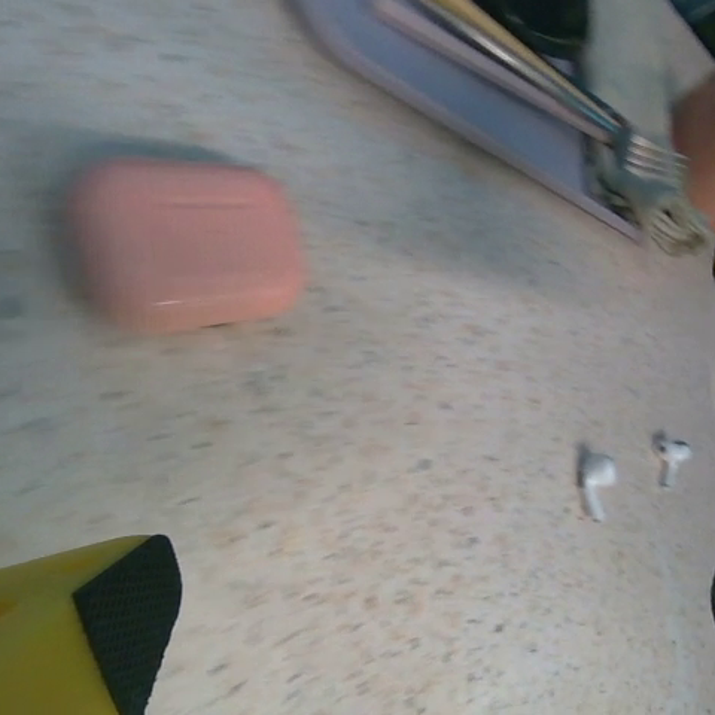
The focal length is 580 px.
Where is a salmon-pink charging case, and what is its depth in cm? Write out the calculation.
Pixel: (189, 245)
Opposite edges: (80, 255), (297, 223)
Size in pixels = √((297 - 80)² + (255 - 223)²) = 219 px
True size ≈ 5.8 cm
Depth = focal length · true size / size in pixels = 580 · 5.8 / 219 = 15.4 cm
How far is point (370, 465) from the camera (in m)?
0.20
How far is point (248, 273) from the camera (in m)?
0.16
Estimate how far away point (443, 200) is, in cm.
25.5
